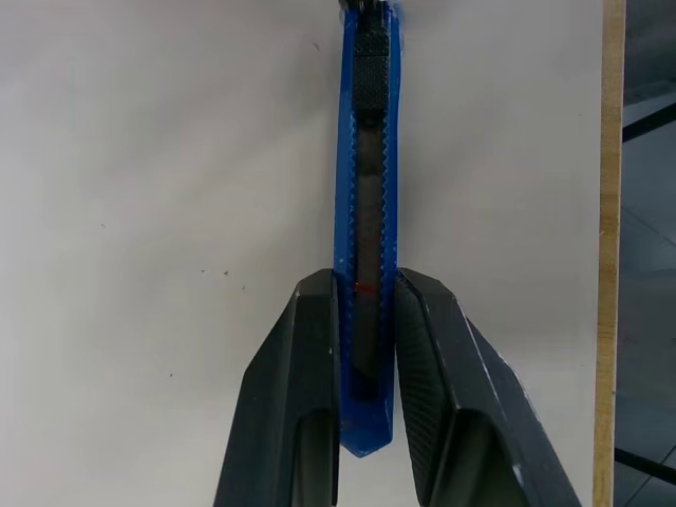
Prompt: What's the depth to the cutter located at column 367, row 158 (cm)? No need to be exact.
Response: 9 centimeters

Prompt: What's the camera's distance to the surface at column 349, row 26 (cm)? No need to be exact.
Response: 10 centimeters

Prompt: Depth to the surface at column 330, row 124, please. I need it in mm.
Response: 108 millimeters

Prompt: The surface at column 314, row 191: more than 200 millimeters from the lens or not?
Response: no

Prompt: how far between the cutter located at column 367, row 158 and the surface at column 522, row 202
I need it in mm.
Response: 39 millimeters

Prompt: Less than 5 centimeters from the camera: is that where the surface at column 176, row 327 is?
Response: no

